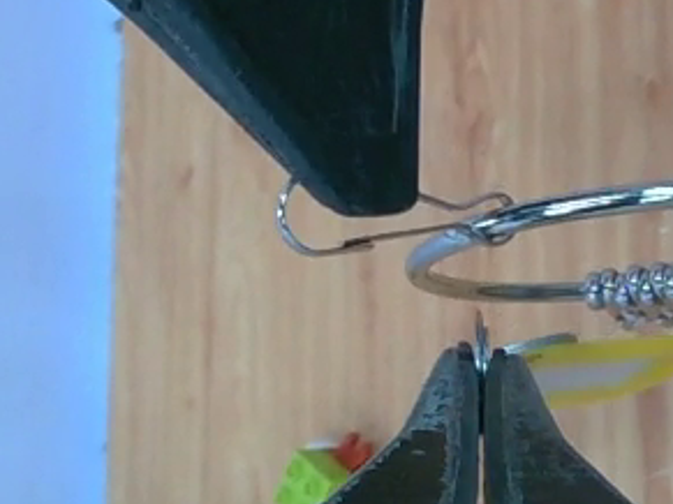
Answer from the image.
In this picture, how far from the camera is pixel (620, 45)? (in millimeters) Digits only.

447

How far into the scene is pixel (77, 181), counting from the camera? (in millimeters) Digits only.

766

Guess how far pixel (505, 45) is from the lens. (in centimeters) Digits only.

50.0

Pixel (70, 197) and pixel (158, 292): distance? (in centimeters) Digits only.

11.1

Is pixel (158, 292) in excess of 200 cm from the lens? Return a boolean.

False

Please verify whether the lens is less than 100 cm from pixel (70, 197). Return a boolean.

True

